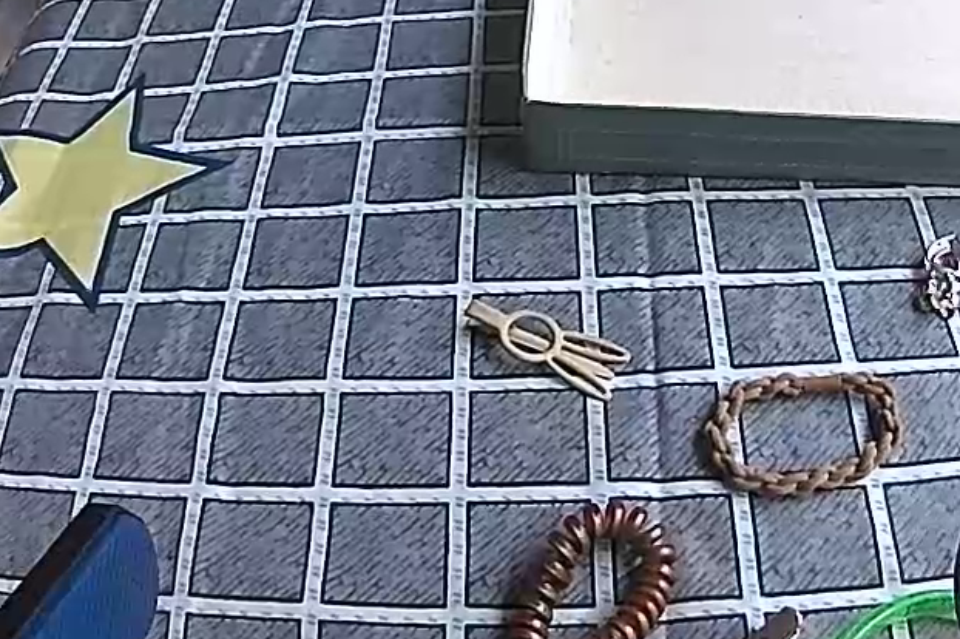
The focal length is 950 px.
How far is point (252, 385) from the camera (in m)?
0.31
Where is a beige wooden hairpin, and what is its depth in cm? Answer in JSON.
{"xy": [587, 365], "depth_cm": 31.0}
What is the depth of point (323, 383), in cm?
31.1
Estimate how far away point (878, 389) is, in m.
0.29
